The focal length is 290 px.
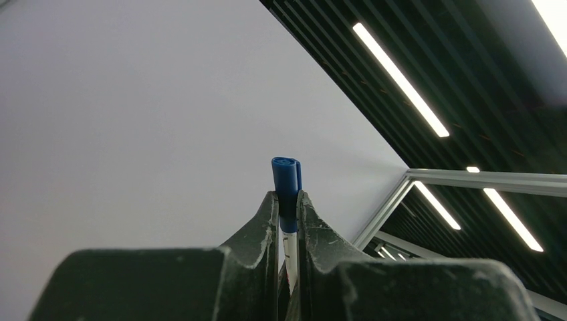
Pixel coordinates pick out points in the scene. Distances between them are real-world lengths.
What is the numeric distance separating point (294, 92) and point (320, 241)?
29.08 inches

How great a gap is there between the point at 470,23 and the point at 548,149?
3.311ft

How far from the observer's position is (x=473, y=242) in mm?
3639

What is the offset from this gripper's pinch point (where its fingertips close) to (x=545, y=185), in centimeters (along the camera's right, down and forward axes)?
(47.7, 2.7, 38.0)

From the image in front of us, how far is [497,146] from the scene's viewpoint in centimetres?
215.4

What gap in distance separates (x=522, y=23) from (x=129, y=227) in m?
1.960

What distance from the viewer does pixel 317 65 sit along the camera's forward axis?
2.691 ft

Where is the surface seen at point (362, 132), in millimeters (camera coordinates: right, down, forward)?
(220, -83, 863)

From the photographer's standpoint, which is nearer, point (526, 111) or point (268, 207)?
point (268, 207)

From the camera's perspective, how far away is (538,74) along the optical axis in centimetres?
158.8

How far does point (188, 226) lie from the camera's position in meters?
0.724

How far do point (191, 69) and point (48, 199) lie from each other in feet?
1.441

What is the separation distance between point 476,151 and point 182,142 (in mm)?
2467

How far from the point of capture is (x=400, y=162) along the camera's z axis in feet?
2.968

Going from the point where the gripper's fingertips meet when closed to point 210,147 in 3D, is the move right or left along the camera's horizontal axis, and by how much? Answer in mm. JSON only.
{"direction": "left", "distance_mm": 198}

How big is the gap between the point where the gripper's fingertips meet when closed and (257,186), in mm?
632

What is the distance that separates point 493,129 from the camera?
2071mm

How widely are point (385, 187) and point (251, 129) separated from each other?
44.6 cm

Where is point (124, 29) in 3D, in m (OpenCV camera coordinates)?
(-0.391, -0.311, 0.680)

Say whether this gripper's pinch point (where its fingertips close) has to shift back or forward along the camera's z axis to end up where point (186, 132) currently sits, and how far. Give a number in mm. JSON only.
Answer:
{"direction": "forward", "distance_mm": 573}

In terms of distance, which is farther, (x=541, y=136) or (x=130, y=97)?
(x=541, y=136)

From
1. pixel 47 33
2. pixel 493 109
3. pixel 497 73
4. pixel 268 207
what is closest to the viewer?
pixel 268 207

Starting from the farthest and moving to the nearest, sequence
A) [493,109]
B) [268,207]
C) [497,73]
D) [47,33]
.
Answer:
[493,109] → [497,73] → [47,33] → [268,207]

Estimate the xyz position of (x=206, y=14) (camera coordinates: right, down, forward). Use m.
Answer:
(-0.210, -0.374, 0.733)

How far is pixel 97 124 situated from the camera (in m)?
0.666

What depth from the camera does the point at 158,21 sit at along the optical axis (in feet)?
2.300
